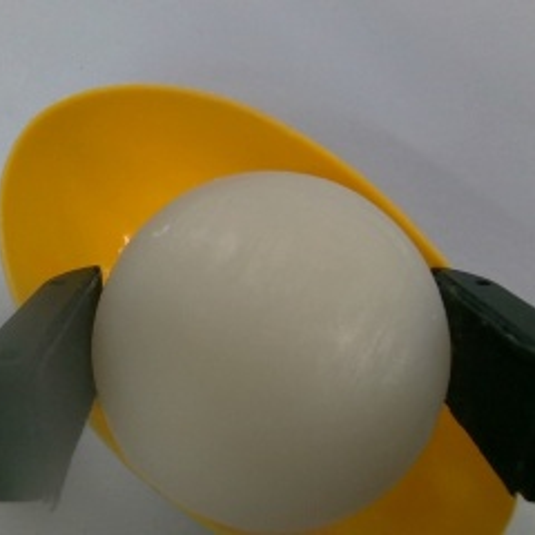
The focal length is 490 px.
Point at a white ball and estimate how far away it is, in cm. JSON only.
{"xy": [270, 346], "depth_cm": 6.8}
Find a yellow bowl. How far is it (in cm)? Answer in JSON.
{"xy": [130, 143], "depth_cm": 12.2}
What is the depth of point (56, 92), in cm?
17.2
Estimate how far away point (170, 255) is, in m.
0.073
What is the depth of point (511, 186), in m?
0.152
